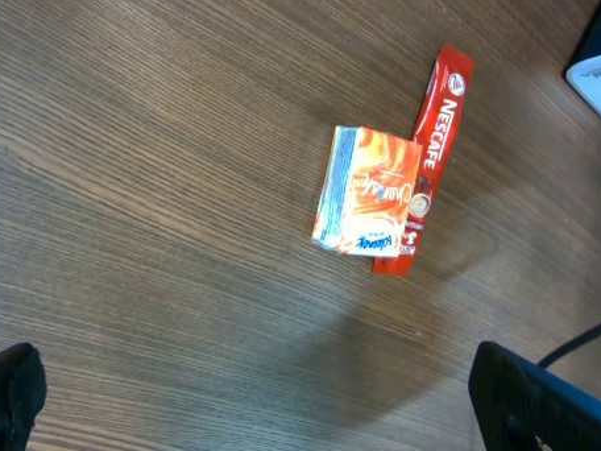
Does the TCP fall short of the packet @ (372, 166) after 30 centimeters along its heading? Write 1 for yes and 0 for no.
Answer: 0
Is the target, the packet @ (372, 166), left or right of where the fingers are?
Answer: Looks like right.
